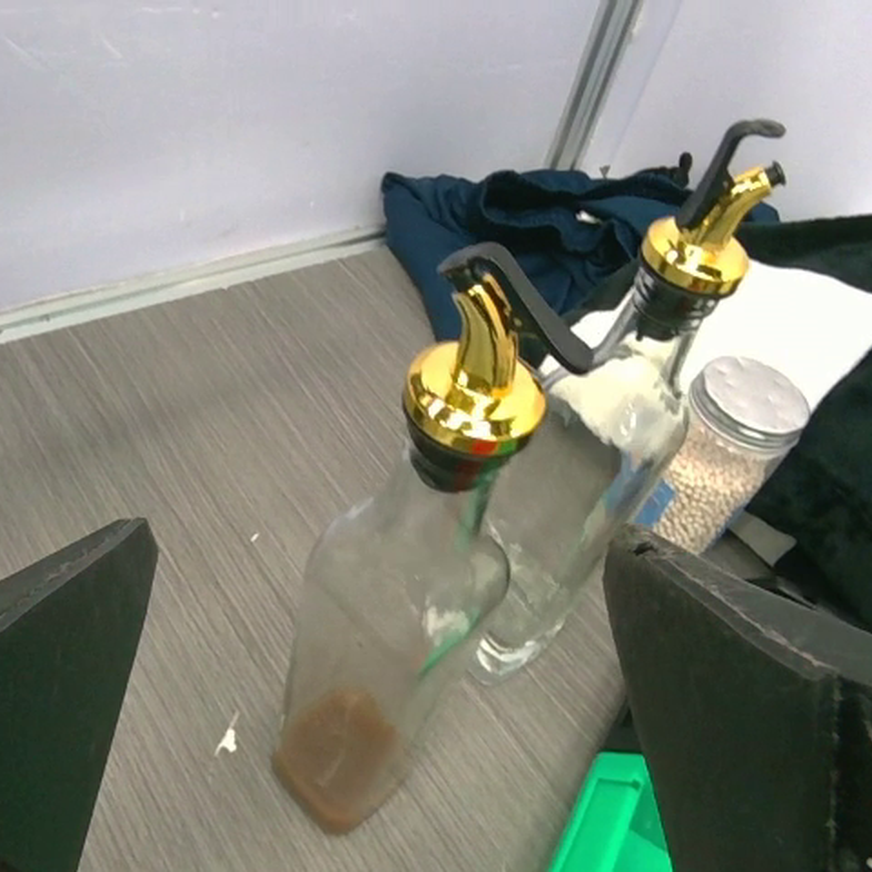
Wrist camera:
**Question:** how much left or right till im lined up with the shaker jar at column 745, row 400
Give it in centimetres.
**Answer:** Right 18.4 centimetres.

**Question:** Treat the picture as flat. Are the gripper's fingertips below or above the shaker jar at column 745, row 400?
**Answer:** Below.

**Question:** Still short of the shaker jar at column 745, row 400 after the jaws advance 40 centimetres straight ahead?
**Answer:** No.

